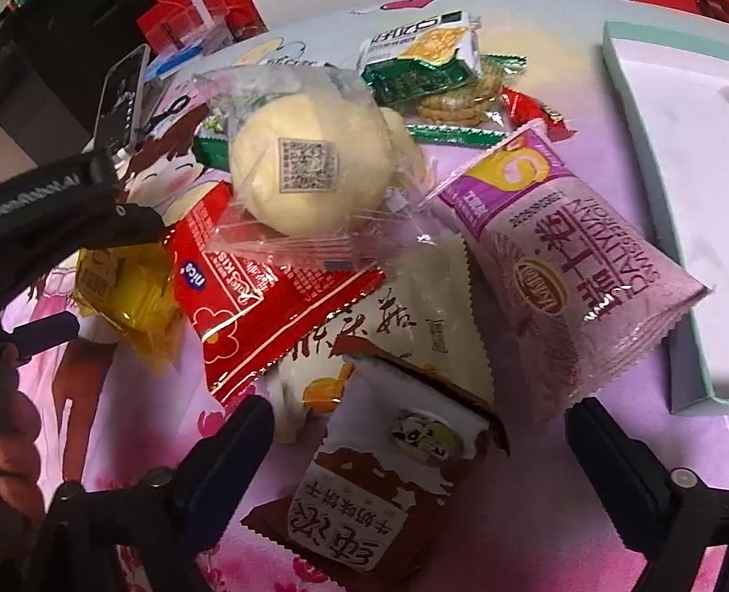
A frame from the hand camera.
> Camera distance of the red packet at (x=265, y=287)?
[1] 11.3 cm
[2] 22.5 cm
[1]
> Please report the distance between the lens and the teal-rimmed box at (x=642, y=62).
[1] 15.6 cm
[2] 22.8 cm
[1]
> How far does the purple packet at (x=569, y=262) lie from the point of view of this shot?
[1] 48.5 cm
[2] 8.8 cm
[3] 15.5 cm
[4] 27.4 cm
[2]
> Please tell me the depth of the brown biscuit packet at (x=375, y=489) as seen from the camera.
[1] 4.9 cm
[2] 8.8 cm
[2]
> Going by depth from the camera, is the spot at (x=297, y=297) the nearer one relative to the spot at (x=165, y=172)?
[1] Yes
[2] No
[1]
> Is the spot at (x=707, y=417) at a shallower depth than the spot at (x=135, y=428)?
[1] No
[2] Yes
[2]
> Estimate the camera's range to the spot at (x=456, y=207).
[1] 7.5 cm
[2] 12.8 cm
[2]
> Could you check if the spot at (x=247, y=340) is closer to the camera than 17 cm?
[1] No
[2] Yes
[2]
